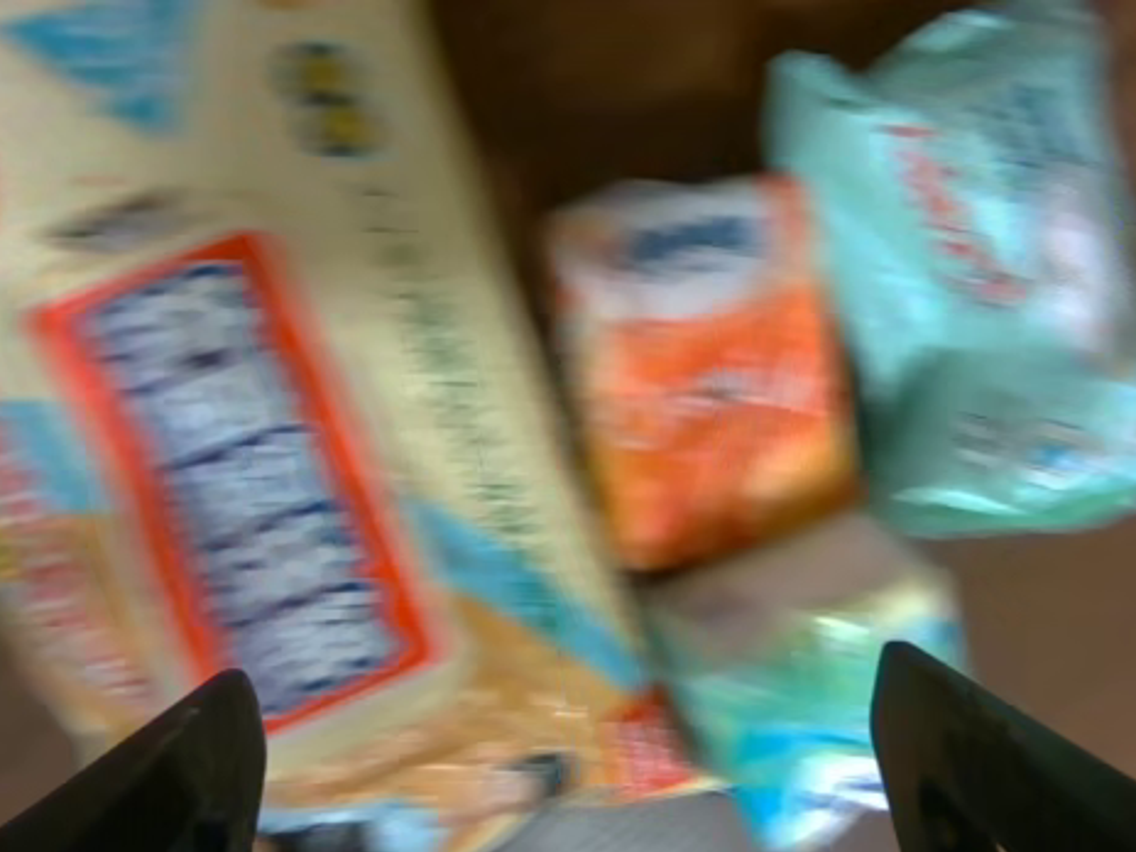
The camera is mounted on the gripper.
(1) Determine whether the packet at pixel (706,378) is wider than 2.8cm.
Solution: Yes
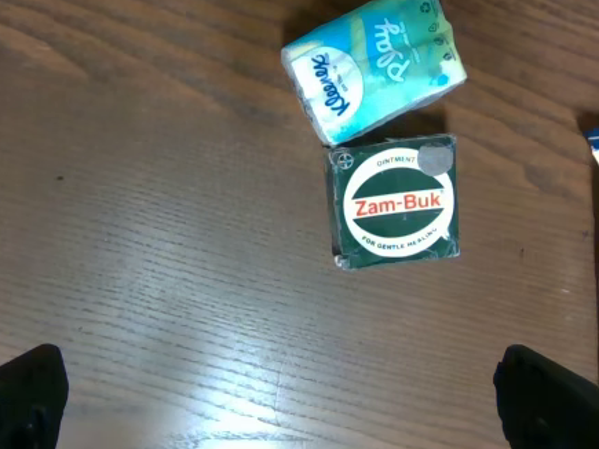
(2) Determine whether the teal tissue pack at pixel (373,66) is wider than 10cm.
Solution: No
